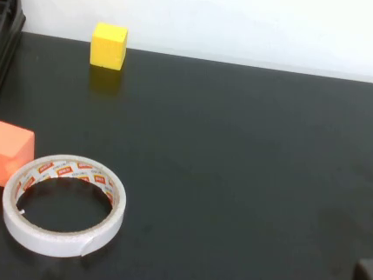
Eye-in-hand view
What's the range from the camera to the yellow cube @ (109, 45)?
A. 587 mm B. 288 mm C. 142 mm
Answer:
A
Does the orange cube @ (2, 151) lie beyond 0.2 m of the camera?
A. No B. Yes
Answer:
B
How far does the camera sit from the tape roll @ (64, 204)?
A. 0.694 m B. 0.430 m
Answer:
B
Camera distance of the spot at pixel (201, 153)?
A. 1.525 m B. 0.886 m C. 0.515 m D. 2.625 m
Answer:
C
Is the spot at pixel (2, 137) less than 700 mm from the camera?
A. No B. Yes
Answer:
B
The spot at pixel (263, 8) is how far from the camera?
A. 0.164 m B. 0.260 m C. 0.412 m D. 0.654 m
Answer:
D
